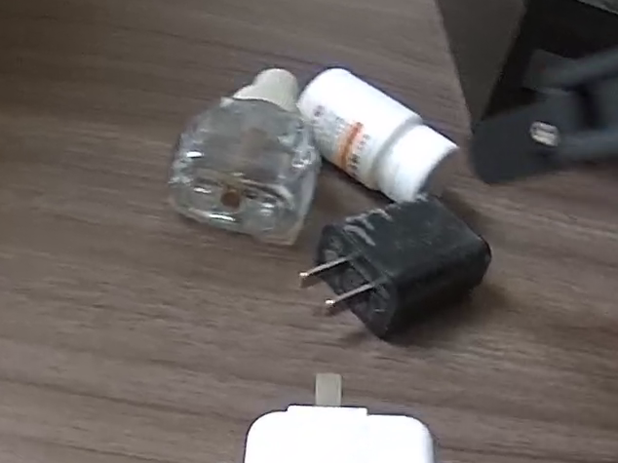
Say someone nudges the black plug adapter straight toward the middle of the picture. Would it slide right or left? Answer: left
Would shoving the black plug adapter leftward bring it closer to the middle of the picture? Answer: yes
